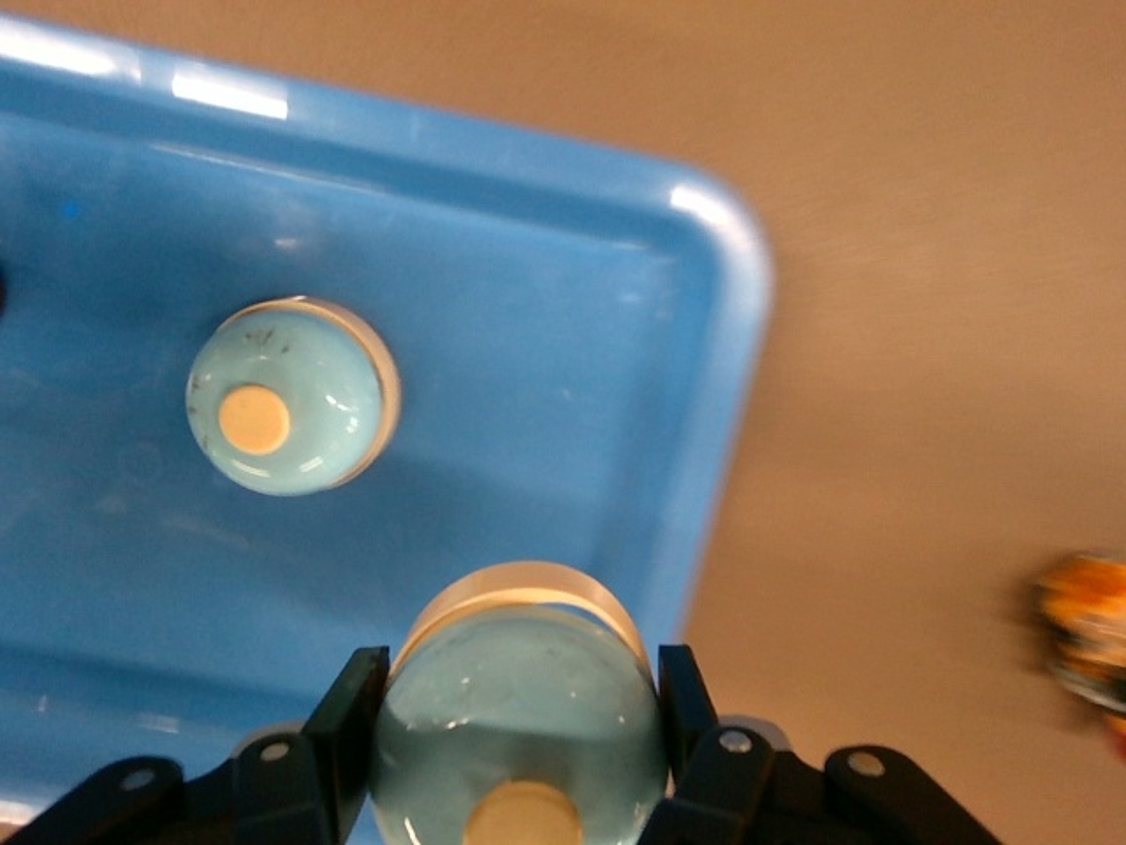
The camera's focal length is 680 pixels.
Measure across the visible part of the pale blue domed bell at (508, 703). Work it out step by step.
Actual size ~ 5.1 cm
Endpoints: (384, 703), (657, 703)
Size in the image = 657 - 384 = 273 px
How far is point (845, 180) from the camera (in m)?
0.22
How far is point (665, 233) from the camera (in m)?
0.21
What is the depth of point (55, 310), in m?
0.23
